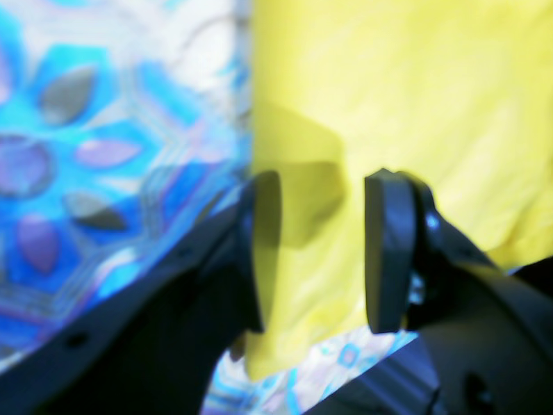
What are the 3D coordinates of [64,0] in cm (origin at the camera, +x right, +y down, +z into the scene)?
(-5.2, -5.2, 10.5)

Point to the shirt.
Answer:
(426, 106)

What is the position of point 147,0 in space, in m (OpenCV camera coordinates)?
(-0.035, -0.058, 0.114)

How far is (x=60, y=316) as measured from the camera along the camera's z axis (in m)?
0.12

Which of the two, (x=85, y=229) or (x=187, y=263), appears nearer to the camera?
(x=187, y=263)

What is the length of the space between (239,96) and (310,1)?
0.04 m

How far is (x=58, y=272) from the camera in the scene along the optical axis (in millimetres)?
121

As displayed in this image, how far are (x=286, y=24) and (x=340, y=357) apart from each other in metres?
0.16

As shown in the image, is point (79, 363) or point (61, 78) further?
point (61, 78)

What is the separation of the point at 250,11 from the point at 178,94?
37mm

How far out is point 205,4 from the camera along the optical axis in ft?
0.40

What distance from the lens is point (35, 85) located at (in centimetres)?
10.7

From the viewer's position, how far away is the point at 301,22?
0.13m

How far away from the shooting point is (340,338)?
193 millimetres

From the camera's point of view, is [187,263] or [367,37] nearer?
[187,263]

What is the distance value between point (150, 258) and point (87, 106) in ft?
0.17

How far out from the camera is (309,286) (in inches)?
5.83

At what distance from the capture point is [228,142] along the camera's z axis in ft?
0.45
